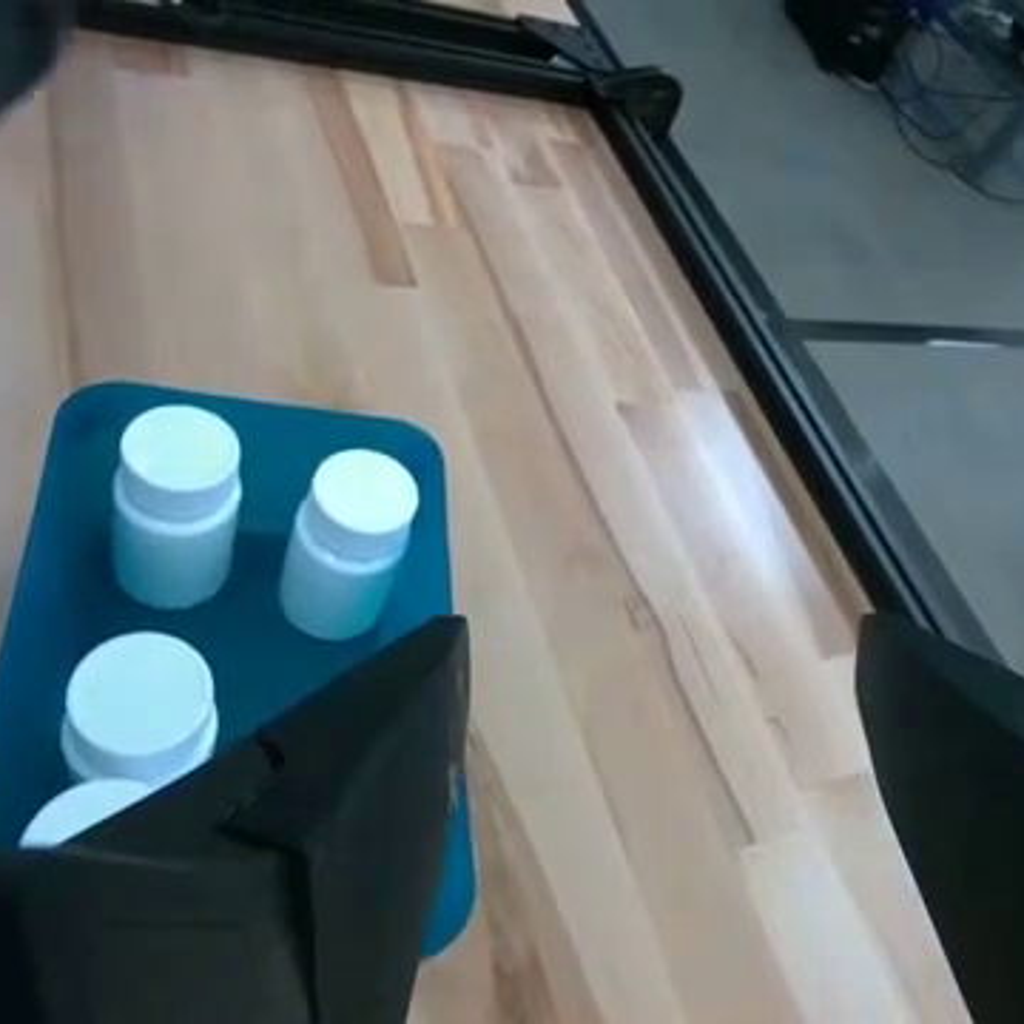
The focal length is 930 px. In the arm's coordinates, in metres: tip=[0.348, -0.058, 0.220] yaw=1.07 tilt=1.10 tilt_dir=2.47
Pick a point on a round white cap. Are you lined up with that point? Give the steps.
Round white cap: at (183, 453)
Where the gripper would land, going straight down: below the image
Error right in the image ~ -0.098 m
Error up in the image ~ 0.147 m
Image right, in the arm's axes = (cos(yaw), sin(yaw)) = (cos(1.07), sin(1.07)) = (0.480, 0.877)
Image up, in the arm's axes = (-sin(yaw), cos(yaw)) = (-0.877, 0.480)
Move = error right * image right + error up * image up = -0.098 * (0.480, 0.877) + 0.147 * (-0.877, 0.480) = (-0.176, -0.015) m
Target = tip + move = (0.348, -0.058) + (-0.176, -0.015) = (0.172, -0.073) m
Length of the move = sqrt((-0.176)**2 + (-0.015)**2) = 0.177 m
Lined up (within 0.02 m)? 0.177 >= 0.02, so no
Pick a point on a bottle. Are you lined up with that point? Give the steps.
Bottle: at (348, 550)
Where the gripper would land, going straight down: below the image
Error right in the image ~ -0.042 m
Error up in the image ~ 0.132 m
Image right, in the arm's axes = (cos(yaw), sin(yaw)) = (cos(1.07), sin(1.07)) = (0.480, 0.877)
Image up, in the arm's axes = (-sin(yaw), cos(yaw)) = (-0.877, 0.480)
Move = error right * image right + error up * image up = -0.042 * (0.480, 0.877) + 0.132 * (-0.877, 0.480) = (-0.136, 0.027) m
Target = tip + move = (0.348, -0.058) + (-0.136, 0.027) = (0.212, -0.031) m
Length of the move = sqrt((-0.136)**2 + 0.027**2) = 0.139 m
Lined up (within 0.02 m)? 0.139 >= 0.02, so no
